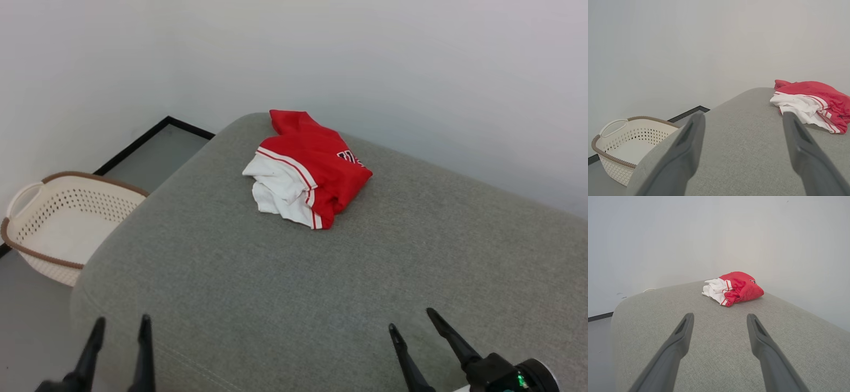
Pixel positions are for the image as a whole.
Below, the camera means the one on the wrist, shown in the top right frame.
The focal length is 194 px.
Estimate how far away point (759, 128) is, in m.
0.403
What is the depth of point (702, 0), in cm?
86.4
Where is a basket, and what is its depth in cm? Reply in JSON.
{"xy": [630, 146], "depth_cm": 74.9}
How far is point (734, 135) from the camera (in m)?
0.386
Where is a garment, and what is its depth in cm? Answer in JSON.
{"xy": [816, 104], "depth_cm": 42.3}
